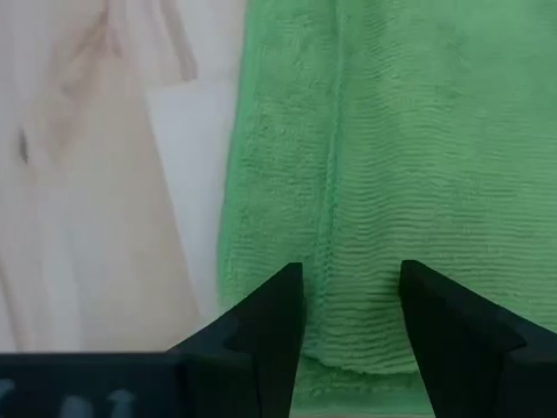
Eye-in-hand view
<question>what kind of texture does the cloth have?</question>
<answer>fine ribbed lines</answer>
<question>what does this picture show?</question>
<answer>a piece of green fabric lies on a pale surface with two dark gripper fingers reaching in from the bottom.</answer>
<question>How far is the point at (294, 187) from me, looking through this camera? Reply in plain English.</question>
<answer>It's 4.8 inches away.</answer>
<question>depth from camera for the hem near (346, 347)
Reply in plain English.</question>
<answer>The camera is 4.1 inches from the hem near (346, 347).</answer>
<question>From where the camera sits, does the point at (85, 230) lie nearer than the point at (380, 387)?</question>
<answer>no</answer>
